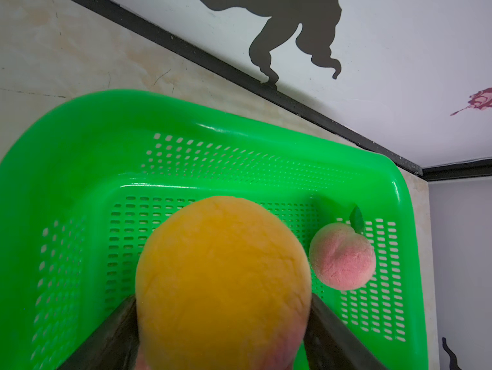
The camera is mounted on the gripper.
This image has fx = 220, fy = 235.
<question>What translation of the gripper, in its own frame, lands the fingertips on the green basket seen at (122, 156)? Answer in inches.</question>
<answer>You'd move 2.6 in to the left, 1.5 in up and 3.1 in forward.</answer>
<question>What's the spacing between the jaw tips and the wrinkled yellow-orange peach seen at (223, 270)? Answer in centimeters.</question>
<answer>roughly 3.1 cm</answer>
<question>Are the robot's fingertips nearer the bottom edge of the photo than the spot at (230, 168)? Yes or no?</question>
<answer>Yes.</answer>
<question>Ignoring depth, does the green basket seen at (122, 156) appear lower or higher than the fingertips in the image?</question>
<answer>In the image, the green basket seen at (122, 156) appears higher than the fingertips.</answer>
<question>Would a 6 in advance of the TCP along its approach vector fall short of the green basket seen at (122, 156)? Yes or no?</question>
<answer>no</answer>
